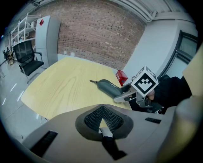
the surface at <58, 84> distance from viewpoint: 0.19 metres.
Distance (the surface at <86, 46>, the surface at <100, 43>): 0.45 metres.
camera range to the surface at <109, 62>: 1.72 metres.
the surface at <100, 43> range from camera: 1.26 metres.
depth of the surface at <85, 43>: 1.22 metres.
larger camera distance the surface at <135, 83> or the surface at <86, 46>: The surface at <86, 46>.
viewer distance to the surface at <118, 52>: 1.46 metres.
